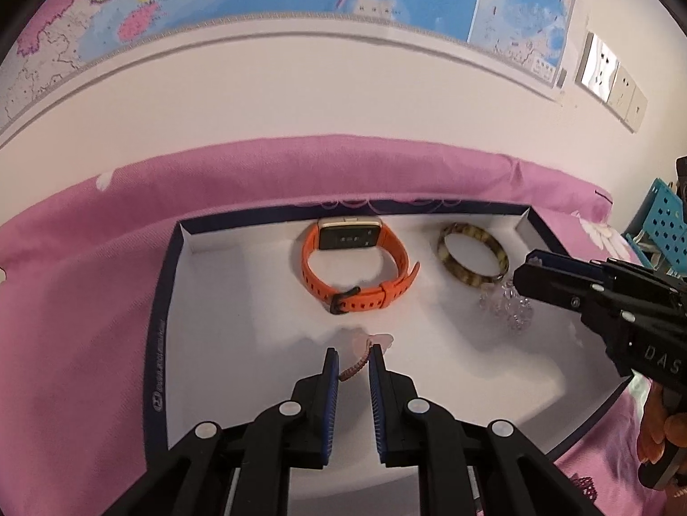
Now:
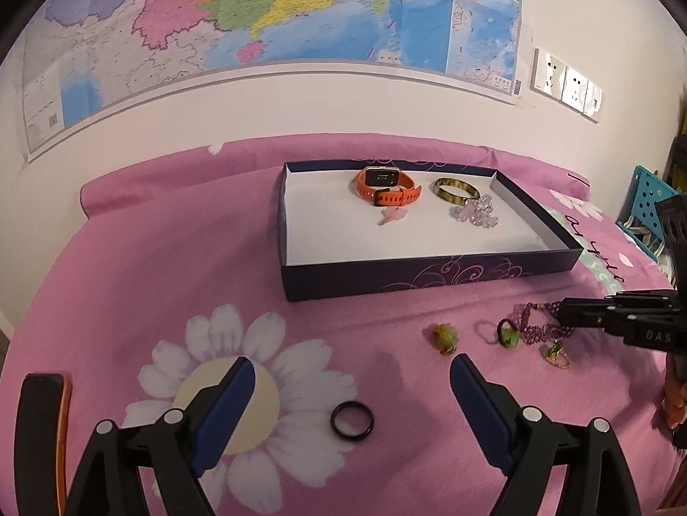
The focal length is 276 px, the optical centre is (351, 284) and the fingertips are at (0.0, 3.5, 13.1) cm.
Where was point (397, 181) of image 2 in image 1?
[376, 242]
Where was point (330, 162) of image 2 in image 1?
[259, 213]
